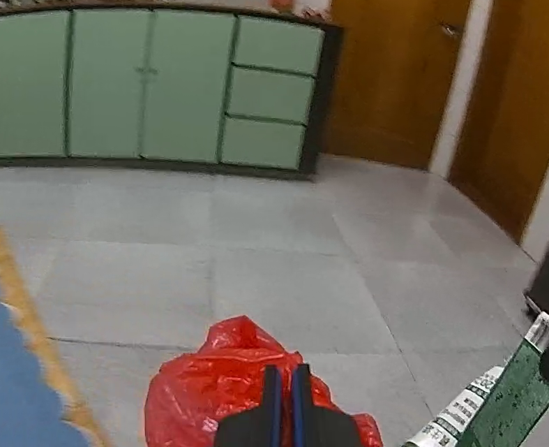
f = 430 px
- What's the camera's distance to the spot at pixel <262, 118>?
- Around 1.91 m.
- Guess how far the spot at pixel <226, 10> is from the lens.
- Estimated at 1.67 m.
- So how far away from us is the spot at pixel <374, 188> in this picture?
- Approximately 2.19 m.
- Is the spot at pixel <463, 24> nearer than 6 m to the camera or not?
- Yes.
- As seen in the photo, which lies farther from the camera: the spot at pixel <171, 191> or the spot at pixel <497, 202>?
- The spot at pixel <497, 202> is more distant.
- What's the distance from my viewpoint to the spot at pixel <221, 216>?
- The spot at pixel <221, 216> sits about 1.62 m away.
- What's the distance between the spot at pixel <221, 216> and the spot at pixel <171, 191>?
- roughly 0.30 m
